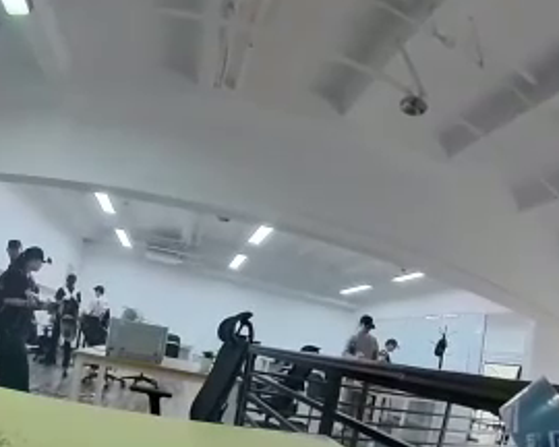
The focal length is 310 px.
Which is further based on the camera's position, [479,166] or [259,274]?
[259,274]

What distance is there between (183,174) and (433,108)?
2.618 metres

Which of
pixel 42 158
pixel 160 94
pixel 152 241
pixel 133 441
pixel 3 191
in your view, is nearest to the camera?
pixel 133 441

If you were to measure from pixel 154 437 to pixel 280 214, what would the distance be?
8.184 ft

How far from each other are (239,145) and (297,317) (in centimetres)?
374.4

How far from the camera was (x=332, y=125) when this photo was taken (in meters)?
3.439

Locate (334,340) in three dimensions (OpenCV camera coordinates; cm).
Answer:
(111.2, 218.4, 575.4)

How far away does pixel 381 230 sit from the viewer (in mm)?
3218

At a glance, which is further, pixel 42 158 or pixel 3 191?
pixel 3 191

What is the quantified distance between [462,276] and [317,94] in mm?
2510

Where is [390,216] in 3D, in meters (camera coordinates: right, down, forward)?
(1.133, -0.106, 3.310)

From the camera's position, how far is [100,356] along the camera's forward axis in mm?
1657

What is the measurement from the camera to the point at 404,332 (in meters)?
5.617

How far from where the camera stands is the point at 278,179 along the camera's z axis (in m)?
3.038

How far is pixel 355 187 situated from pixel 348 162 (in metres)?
0.272

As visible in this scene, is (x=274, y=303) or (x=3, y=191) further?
(x=274, y=303)

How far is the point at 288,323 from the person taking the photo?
5.677 m

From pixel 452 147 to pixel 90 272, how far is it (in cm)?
571.0

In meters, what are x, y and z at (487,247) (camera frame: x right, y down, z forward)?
(2.589, 0.144, 3.724)

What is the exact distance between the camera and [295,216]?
9.715 feet

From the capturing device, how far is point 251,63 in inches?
117.82

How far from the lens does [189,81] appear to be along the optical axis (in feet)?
10.247

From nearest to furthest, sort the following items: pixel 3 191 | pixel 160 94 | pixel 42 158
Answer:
pixel 42 158 → pixel 160 94 → pixel 3 191
